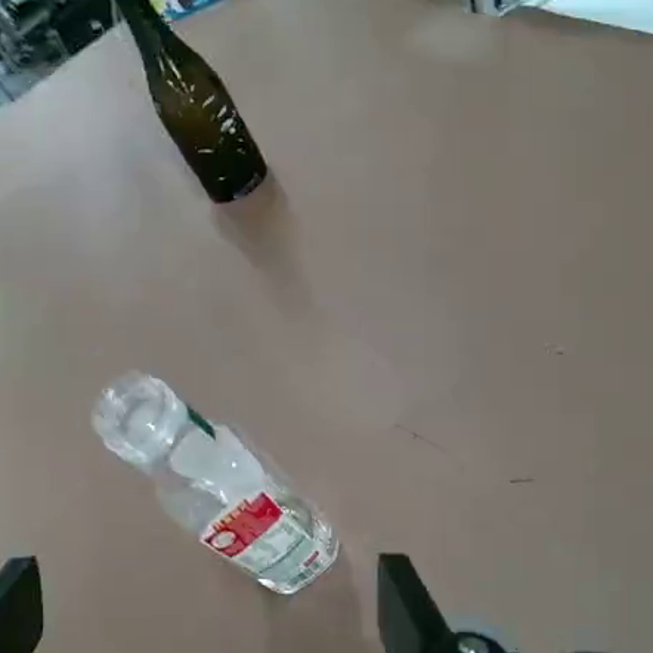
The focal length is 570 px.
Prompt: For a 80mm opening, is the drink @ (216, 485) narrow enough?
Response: yes

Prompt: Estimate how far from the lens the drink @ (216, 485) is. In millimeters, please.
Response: roughly 297mm

